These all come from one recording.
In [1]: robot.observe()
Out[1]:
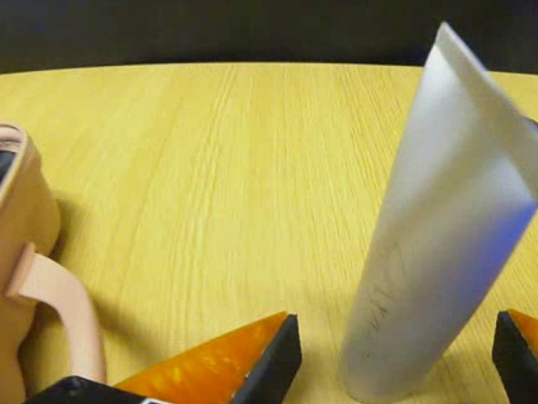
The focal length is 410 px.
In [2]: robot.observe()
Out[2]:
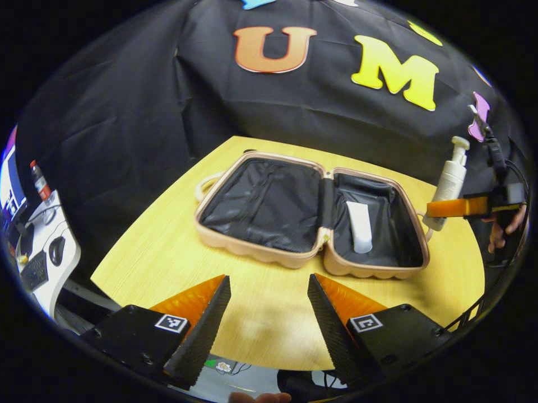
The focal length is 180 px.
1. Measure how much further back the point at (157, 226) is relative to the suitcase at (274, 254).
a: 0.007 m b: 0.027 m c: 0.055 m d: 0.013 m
c
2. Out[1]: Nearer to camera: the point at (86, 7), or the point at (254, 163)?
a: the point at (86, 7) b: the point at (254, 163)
b
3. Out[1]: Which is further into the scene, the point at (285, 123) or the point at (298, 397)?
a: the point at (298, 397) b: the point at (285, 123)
b
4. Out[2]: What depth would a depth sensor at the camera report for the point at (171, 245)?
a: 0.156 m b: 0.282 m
b
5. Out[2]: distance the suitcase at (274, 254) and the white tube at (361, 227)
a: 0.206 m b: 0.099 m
a
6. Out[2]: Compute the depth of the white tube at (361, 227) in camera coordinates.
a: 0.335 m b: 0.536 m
a
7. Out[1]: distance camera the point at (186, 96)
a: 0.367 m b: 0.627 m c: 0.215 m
a
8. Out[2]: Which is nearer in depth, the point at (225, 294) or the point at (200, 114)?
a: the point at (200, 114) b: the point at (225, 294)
b
